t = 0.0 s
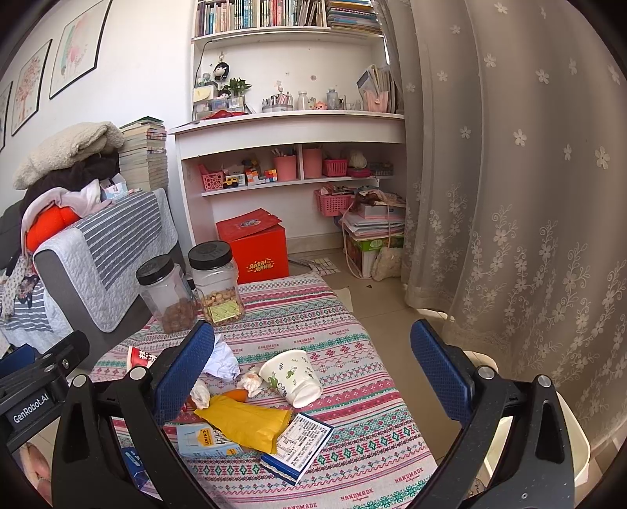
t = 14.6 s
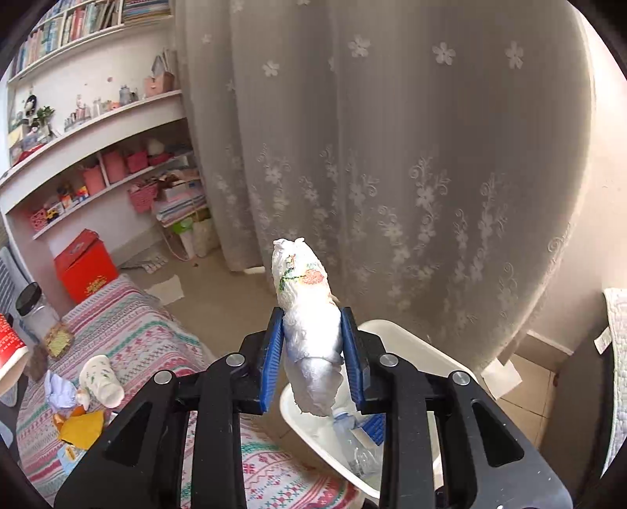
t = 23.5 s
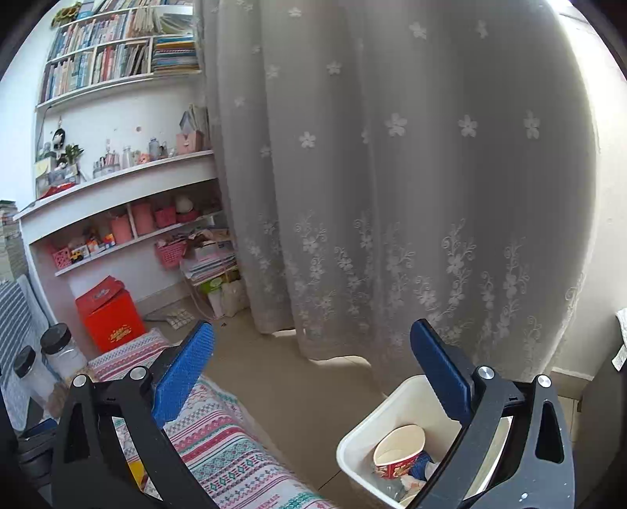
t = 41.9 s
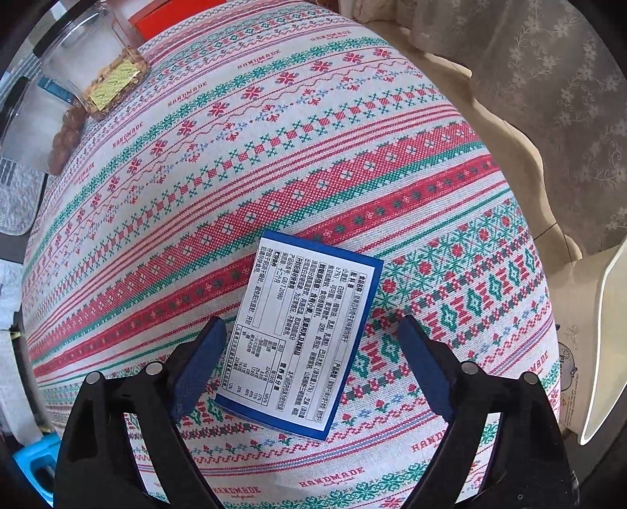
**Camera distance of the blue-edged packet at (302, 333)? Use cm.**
9.9 centimeters

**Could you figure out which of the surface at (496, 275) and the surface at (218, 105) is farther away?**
The surface at (218, 105)

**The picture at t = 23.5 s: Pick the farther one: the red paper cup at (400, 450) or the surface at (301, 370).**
The surface at (301, 370)

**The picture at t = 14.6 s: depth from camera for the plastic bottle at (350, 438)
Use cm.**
38.5 centimeters

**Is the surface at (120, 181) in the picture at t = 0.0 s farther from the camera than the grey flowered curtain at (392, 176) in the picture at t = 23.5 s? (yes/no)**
Yes

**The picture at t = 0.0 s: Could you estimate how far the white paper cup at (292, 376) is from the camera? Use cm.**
32.0 centimeters

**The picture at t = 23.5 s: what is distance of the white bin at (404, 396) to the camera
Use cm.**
34.4 centimeters

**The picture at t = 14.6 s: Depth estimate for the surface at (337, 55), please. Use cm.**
29.6 centimeters

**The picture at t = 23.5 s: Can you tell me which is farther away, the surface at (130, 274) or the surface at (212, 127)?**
The surface at (130, 274)

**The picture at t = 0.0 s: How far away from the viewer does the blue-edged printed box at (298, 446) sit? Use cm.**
24.1 centimeters

